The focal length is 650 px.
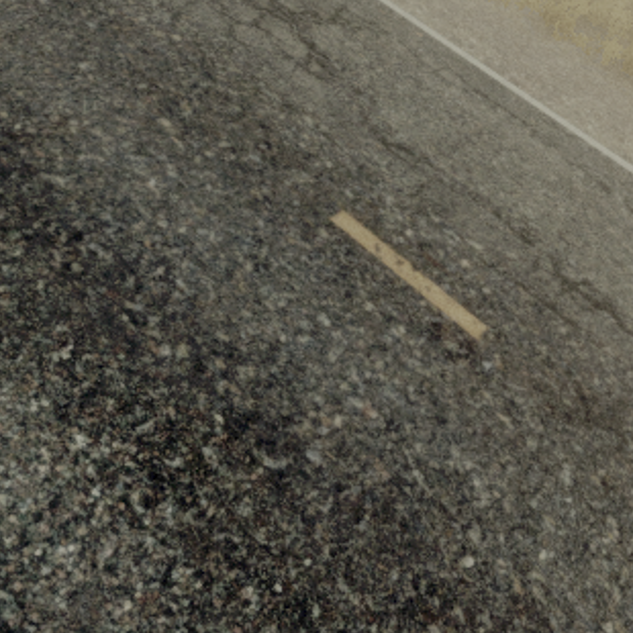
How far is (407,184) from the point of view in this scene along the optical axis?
6.21 m

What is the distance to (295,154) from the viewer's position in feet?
20.1

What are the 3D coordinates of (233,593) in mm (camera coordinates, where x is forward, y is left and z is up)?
(4189, 419, -1504)

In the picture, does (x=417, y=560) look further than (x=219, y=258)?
No

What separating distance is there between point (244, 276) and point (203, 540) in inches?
74.0

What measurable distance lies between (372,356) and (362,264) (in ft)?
2.83

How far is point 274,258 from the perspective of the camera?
17.8 ft

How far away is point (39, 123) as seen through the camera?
227 inches

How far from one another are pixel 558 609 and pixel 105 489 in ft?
9.46

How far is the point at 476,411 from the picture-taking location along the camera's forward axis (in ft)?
16.4

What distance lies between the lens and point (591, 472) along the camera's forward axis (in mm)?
4886

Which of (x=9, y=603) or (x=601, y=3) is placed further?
(x=601, y=3)

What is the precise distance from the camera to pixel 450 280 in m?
5.63

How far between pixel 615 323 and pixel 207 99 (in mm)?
4414

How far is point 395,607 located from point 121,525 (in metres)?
1.67

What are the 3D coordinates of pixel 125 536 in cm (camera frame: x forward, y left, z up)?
(426, 104, -119)

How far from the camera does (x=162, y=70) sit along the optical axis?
641cm

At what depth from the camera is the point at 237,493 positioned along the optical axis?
4.46m

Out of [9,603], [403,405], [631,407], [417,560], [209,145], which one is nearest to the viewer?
[9,603]

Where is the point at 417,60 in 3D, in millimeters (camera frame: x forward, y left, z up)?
(7570, -1239, 3169)

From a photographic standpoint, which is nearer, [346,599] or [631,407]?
[346,599]

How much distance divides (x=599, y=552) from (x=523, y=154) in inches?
163

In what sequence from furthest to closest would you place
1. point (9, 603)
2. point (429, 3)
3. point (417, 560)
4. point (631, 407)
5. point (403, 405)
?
point (429, 3), point (631, 407), point (403, 405), point (417, 560), point (9, 603)
